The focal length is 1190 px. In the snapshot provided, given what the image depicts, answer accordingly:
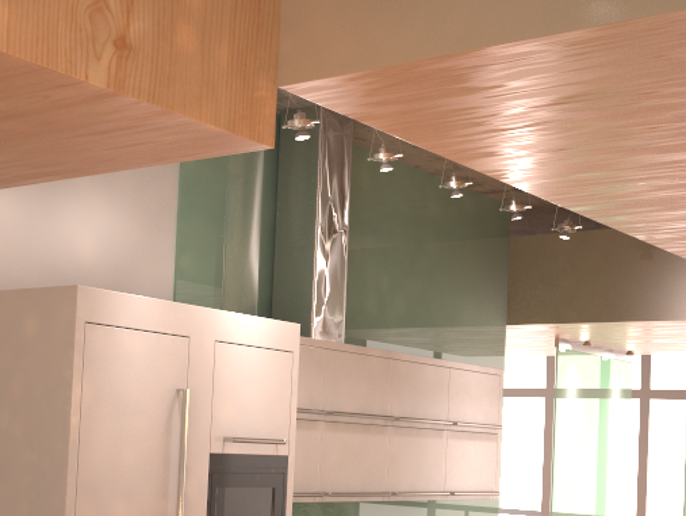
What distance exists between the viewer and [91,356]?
12.9 ft

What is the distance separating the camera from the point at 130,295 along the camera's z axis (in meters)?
4.10

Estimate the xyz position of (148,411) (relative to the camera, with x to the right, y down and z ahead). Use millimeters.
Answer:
(-681, 532, 4125)

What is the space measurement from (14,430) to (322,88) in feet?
5.23

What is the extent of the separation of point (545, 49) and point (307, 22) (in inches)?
28.2

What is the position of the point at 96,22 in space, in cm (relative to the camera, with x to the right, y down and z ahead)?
(-59, -56, 291)

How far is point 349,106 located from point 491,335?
4.16 metres

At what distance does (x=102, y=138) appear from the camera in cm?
340

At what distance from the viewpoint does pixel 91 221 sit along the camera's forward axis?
4.94 metres

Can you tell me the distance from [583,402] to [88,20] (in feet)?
21.2

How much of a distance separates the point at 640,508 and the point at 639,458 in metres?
0.49

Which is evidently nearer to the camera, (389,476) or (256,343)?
(256,343)

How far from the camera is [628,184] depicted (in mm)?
4466

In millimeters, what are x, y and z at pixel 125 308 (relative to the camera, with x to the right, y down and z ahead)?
(-745, 171, 4074)

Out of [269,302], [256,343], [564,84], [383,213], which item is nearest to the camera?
[564,84]

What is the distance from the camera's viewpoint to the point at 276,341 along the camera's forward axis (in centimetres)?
472

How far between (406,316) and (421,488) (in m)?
1.09

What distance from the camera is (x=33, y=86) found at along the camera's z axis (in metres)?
2.92

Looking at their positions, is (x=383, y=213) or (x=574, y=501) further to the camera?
(x=574, y=501)

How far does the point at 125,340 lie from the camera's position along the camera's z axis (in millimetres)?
4064

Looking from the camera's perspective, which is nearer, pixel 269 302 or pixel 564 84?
pixel 564 84

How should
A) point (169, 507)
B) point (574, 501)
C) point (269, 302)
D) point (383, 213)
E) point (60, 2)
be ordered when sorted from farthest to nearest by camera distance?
point (574, 501), point (383, 213), point (269, 302), point (169, 507), point (60, 2)

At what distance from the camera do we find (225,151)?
11.4ft
